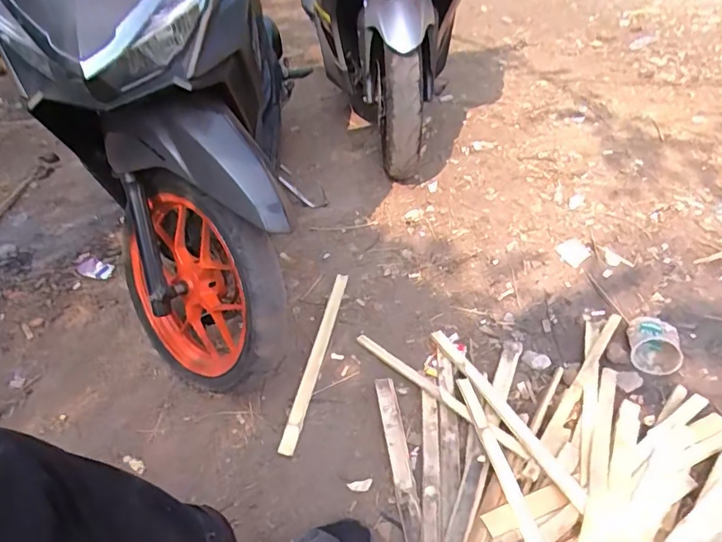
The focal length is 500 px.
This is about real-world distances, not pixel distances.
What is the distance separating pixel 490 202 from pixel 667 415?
3.010ft

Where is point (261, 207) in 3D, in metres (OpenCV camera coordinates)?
(-0.160, -0.102, 0.798)

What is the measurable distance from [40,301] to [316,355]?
0.86m

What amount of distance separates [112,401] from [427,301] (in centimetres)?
77.9

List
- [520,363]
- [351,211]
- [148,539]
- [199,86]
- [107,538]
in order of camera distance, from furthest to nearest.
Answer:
[351,211] > [520,363] > [199,86] > [148,539] > [107,538]

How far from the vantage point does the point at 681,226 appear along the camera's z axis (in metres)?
1.48

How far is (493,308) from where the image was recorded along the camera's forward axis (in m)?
1.26

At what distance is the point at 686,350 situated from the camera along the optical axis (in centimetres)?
110.7

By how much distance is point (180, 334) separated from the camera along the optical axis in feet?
3.80

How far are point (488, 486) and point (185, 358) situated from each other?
0.69 meters

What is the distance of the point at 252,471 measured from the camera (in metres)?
0.94

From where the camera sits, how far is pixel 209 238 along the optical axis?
104.8 centimetres

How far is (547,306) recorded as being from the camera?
1.24 metres

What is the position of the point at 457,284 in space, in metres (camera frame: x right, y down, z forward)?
(0.259, 0.037, 1.337)

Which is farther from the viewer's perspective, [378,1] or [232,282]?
[378,1]

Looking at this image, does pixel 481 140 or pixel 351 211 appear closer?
pixel 351 211

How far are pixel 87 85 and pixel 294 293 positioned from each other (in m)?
0.75

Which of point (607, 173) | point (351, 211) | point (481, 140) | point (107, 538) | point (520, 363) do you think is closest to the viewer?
point (107, 538)

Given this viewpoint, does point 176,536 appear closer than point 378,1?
Yes

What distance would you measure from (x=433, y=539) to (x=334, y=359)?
1.483 feet

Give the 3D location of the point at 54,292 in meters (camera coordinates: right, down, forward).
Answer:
(-0.890, 0.061, 1.444)

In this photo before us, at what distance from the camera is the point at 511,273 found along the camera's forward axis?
4.480 feet

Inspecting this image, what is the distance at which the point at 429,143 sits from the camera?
7.324 ft
